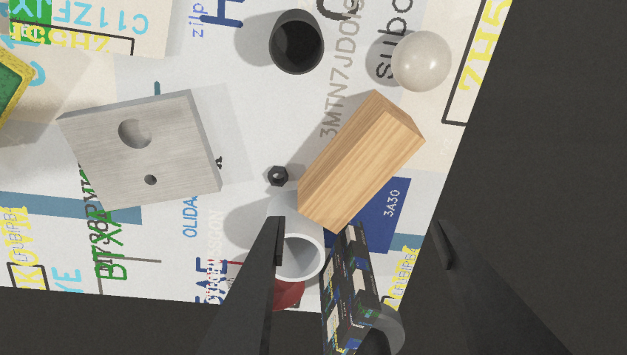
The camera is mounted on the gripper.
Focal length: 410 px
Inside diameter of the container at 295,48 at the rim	3.3 cm
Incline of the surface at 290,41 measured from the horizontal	0 degrees
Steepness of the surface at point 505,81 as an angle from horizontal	0 degrees
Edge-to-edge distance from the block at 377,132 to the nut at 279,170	1.0 cm
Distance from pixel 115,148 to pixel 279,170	13.3 cm
